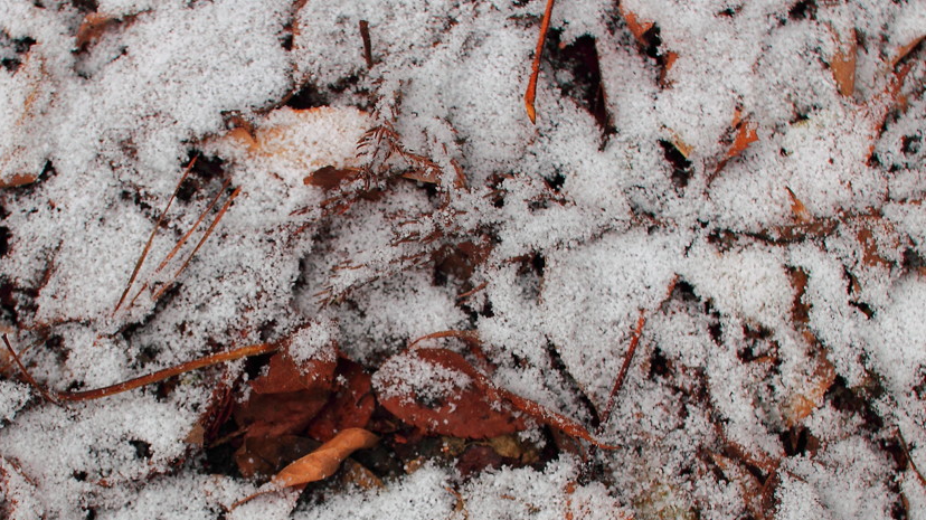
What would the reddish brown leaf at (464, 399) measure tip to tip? 74 millimeters
